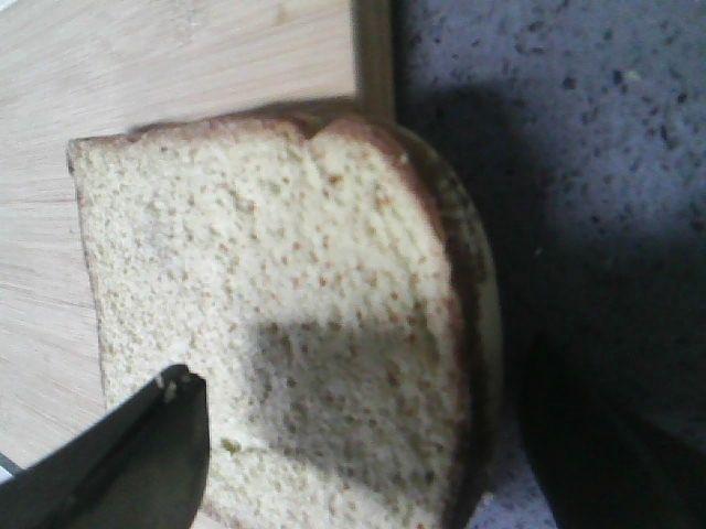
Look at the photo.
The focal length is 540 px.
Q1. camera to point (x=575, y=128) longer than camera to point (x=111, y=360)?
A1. No.

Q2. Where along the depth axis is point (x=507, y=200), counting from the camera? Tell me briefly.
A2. Measured from the camera, point (x=507, y=200) is 5 inches away.

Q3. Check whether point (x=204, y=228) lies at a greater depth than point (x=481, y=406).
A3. Yes.

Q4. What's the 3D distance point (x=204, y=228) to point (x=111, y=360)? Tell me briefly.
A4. Measured point to point, point (x=204, y=228) and point (x=111, y=360) are 3 inches apart.

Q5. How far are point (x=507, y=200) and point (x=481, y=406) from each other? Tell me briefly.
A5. The straight-line distance between point (x=507, y=200) and point (x=481, y=406) is 2 inches.

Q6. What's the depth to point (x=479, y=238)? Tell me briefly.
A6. From the viewpoint of this photo, point (x=479, y=238) is 4 inches away.

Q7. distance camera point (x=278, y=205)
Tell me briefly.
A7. Along the camera's viewing axis, point (x=278, y=205) is 5 inches out.

